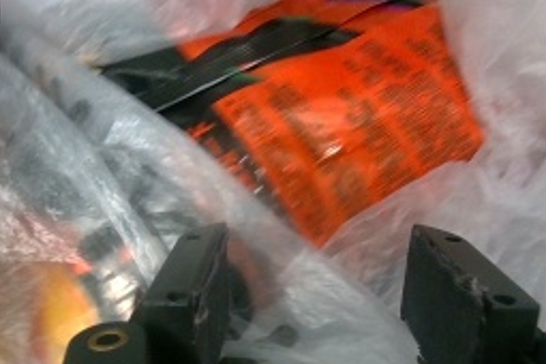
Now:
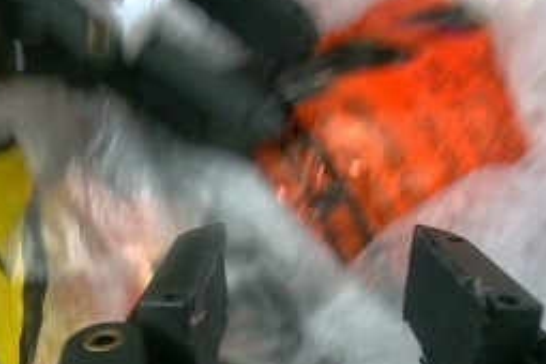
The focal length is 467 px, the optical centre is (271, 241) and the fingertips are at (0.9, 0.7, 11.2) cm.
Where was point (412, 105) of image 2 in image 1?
[346, 97]
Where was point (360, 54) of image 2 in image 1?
[289, 34]
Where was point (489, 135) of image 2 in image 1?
[437, 130]
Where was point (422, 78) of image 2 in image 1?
[360, 63]
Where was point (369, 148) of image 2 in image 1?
[301, 147]
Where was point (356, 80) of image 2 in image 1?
[286, 69]
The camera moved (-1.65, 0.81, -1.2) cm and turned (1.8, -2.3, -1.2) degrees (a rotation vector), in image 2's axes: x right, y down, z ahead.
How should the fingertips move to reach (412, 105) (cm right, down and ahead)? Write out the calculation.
Same point in image 1: (346, 97)
Lens distortion: small
Without the rotation = (346, 97) rotated by (-1.8, 2.3, 1.2) degrees = (367, 114)
Disparity in x = 367 − 412 = -45 px
Pixels from centre = 367 − 271 = 96 px
Depth = (focal length × move right − pixels from centre × move ahead) ÷ disparity = (467 × (-1.65) − 96 × (-1.2)) ÷ (-45) = (-770.55 − (-115.2)) ÷ (-45) = -655.35 ÷ (-45) = 14.6 cm
Right of the camera = (x − centre x) × depth ÷ focal length = (412 − 271) × 14.6 ÷ 467 = 4.4 cm
Down from the camera = (y − centre y) × depth ÷ focal length = (105 − 241) × 14.6 ÷ 467 = -4.3 cm
Offset = (right, down, depth) − fingertips = (4.4, -4.3, 14.6) − (0.9, 0.7, 11.2) = (3.5, -5.0, 3.4) cm
Between the fingers? no
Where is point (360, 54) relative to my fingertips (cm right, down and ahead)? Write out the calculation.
Same point in image 1: (289, 34)
Lens distortion: small
Without the rotation = (289, 34) rotated by (-1.8, 2.3, 1.2) degrees = (312, 51)
Disparity in x = 312 − 360 = -48 px
Pixels from centre = 312 − 271 = 41 px
Depth = (focal length × move right − pixels from centre × move ahead) ÷ disparity = (467 × (-1.65) − 41 × (-1.2)) ÷ (-48) = (-770.55 − (-49.2)) ÷ (-48) = -721.35 ÷ (-48) = 15.0 cm
Right of the camera = (x − centre x) × depth ÷ focal length = (360 − 271) × 15.0 ÷ 467 = 2.9 cm
Down from the camera = (y − centre y) × depth ÷ focal length = (54 − 241) × 15.0 ÷ 467 = -6.0 cm
Offset = (right, down, depth) − fingertips = (2.9, -6.0, 15.0) − (0.9, 0.7, 11.2) = (2.0, -6.7, 3.8) cm
Between the fingers? no
